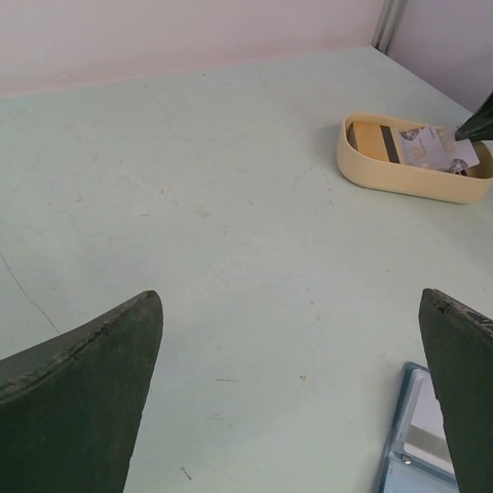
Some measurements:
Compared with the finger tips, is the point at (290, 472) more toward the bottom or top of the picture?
The point at (290, 472) is closer to the bottom edge than the finger tips.
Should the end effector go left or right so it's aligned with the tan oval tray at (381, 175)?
The answer is right.
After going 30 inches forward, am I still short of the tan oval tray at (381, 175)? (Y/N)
N
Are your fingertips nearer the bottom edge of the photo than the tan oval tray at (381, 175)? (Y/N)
Y.
